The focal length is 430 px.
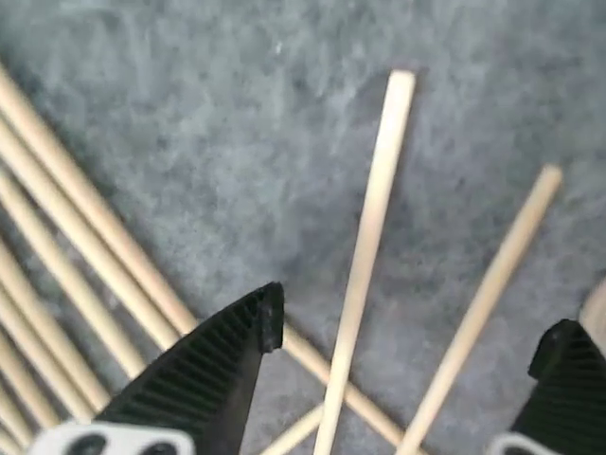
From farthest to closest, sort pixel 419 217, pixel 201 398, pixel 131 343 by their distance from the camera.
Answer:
pixel 131 343, pixel 419 217, pixel 201 398

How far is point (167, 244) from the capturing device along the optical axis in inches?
4.86

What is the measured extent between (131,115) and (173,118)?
0.01 metres

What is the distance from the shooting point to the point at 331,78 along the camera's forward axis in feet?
0.33

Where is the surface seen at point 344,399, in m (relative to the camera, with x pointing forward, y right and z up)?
(0.153, 0.011, -0.061)

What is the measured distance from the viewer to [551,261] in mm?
124

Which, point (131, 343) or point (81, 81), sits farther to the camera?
point (131, 343)

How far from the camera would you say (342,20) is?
96 millimetres

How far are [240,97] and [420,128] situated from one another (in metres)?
0.04

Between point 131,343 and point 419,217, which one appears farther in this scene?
point 131,343

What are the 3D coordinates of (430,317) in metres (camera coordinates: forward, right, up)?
(0.135, 0.037, -0.028)

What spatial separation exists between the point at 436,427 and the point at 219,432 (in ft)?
0.35

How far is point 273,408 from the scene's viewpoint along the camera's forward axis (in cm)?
15.6

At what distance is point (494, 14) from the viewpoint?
9.5 cm

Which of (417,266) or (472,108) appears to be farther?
(417,266)

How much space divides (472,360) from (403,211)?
62 mm

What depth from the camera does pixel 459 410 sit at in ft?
0.51

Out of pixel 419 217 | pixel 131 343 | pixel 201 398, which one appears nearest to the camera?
pixel 201 398

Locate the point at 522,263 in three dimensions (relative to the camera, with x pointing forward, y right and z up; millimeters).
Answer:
(125, 61, -10)

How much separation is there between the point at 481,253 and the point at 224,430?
0.273 feet

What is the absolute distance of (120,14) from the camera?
9.6 cm

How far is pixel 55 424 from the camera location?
0.16 m
